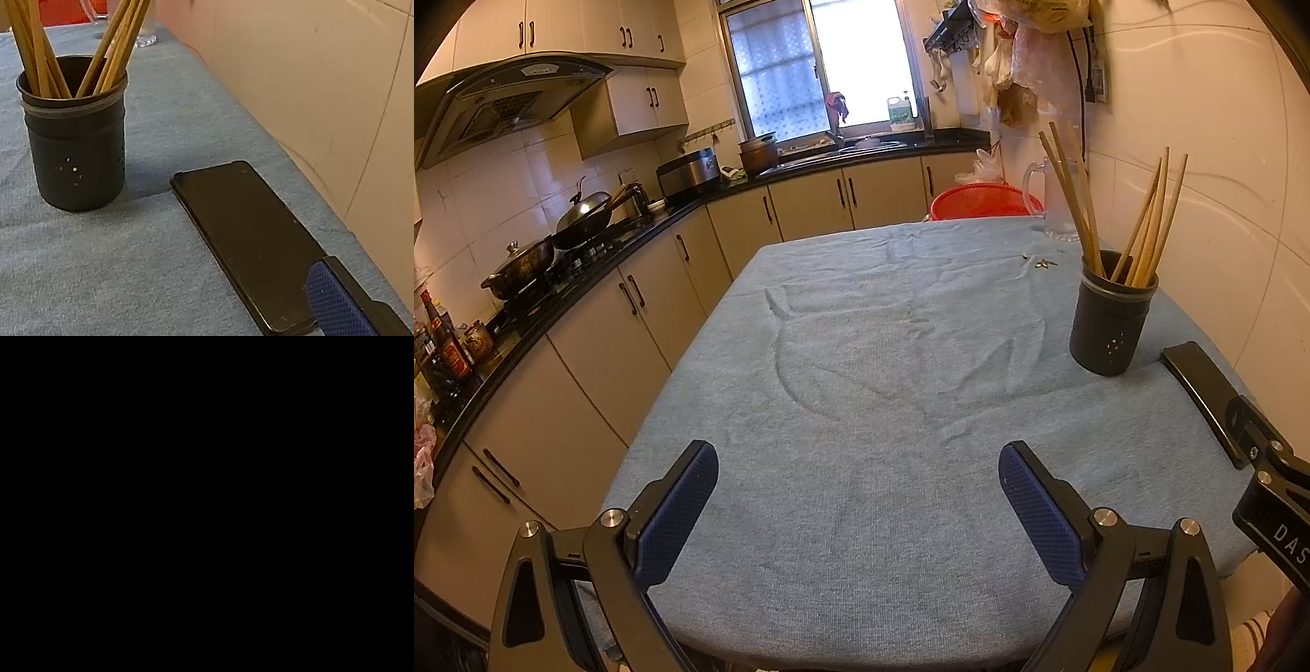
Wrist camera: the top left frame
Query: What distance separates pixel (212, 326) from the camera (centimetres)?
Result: 23.1 cm
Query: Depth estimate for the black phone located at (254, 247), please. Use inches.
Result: 10.9 in
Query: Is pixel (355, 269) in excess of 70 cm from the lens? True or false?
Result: false
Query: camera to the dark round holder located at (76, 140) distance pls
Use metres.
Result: 0.259 m
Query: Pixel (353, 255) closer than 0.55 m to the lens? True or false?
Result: true
